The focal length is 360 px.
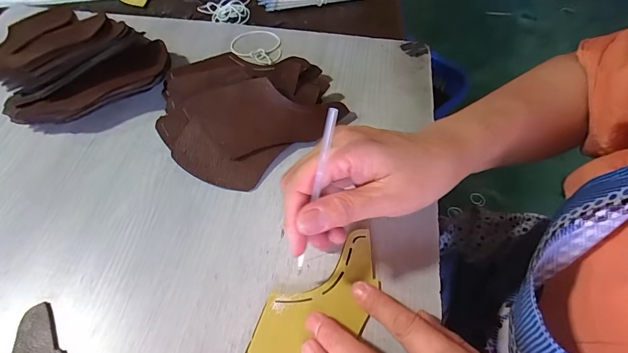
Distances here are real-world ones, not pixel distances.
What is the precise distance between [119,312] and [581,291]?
1.009 ft

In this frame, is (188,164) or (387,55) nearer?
(188,164)

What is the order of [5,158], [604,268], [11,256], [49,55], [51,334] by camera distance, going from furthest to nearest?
[49,55] > [5,158] > [11,256] > [51,334] > [604,268]

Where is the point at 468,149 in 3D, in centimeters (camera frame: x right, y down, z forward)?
(10.9, -1.9, 24.8)

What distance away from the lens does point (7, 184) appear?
320 millimetres

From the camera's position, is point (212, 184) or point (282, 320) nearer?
point (282, 320)

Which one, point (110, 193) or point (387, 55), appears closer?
point (110, 193)

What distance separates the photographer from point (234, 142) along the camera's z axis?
32.7 centimetres

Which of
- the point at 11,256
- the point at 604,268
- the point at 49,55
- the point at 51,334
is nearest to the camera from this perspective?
the point at 604,268

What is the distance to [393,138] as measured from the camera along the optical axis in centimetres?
22.7

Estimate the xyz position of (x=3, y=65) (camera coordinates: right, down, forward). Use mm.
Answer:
(-357, -129, 410)

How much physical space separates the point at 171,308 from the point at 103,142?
7.36 inches

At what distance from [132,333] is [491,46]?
2.017 metres

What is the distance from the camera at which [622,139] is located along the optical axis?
286 mm

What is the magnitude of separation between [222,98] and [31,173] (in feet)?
0.611

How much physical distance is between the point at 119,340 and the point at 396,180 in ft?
0.704

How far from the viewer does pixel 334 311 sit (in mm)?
254

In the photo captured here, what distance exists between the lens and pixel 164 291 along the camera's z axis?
0.265 metres

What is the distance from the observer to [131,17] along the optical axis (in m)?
0.467

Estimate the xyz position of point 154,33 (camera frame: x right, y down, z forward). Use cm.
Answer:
(-20.4, -18.5, 45.4)

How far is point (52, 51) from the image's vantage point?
41.9 cm

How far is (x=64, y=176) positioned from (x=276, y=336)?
243 millimetres

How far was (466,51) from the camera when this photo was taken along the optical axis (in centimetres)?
178.8
